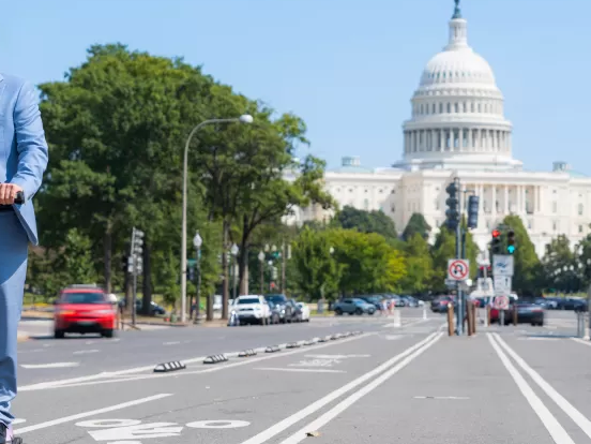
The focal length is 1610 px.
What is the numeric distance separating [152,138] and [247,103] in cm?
1288

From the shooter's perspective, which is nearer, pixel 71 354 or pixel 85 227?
pixel 71 354

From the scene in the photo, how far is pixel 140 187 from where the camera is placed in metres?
64.9

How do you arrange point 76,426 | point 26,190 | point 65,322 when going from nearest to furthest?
1. point 26,190
2. point 76,426
3. point 65,322

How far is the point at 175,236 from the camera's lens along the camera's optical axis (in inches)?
2722

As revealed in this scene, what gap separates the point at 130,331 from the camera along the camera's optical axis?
176 feet

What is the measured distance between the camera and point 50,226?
2585 inches

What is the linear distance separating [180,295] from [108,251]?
6410 millimetres

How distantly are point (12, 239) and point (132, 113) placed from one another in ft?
188

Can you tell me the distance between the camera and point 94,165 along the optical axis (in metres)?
64.7

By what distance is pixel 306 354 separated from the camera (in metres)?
27.2

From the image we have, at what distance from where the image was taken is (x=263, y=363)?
75.3 ft

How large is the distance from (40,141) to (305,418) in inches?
215

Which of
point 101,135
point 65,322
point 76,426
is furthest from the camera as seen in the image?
point 101,135

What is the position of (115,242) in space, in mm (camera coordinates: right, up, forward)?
(-8015, -930, 71315)

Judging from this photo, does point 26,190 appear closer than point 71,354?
Yes

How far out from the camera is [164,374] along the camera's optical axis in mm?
19190

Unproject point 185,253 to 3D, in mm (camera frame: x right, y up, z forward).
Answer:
(-4451, -1283, 65308)

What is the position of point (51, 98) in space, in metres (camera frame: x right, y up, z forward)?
(-10.83, 5.51, 71.11)

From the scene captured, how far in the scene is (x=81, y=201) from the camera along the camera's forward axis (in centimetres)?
6448

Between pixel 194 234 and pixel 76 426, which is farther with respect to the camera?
pixel 194 234

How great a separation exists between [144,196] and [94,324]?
2257 cm

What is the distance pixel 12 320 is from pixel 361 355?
20.8 m
